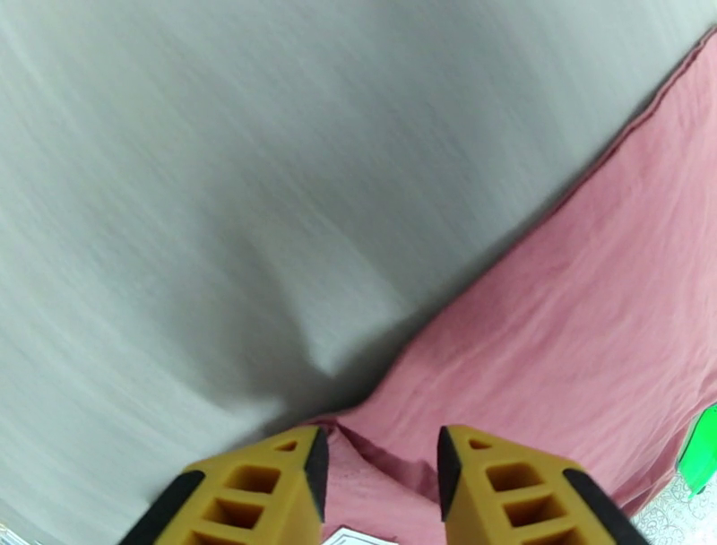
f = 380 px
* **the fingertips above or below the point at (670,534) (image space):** above
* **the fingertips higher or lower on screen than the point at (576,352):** lower
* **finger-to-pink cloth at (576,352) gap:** 94 mm
